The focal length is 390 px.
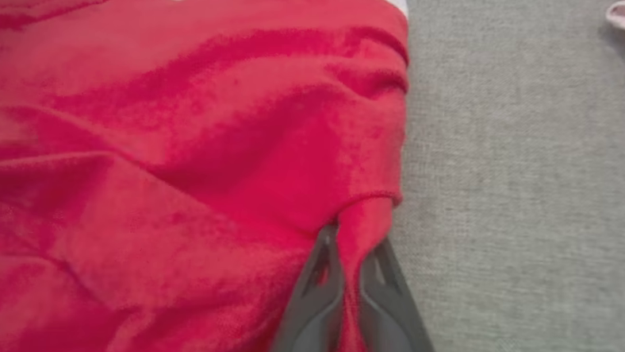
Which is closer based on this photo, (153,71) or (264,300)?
(264,300)

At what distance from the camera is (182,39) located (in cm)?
15.0

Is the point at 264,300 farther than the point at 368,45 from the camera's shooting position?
No

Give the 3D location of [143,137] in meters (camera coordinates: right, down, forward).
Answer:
(-0.055, -0.012, 0.131)

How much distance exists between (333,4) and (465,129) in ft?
0.23

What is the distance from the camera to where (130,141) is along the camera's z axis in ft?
0.42

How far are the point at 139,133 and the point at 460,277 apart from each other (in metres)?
0.11

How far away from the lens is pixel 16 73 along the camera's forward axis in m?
0.16

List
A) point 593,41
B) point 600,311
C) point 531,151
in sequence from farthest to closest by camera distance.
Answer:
point 593,41
point 531,151
point 600,311

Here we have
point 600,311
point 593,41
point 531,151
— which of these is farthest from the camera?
point 593,41

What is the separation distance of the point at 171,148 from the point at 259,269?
4.9 cm

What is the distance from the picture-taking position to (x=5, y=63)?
0.16 meters

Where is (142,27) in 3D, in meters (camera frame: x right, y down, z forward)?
(-0.071, -0.062, 0.170)

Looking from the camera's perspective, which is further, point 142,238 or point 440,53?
point 440,53

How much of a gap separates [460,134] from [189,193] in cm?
9.2

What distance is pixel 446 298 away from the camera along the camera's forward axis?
10.3 centimetres

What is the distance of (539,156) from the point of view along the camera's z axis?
12.3 cm

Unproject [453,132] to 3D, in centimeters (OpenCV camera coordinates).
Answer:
(4.9, -1.5, 13.5)

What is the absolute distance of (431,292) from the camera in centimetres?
10.4

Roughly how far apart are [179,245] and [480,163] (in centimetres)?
9.6

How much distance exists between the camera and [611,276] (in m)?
0.10

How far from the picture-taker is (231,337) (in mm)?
95

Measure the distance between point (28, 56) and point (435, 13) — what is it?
0.567 feet
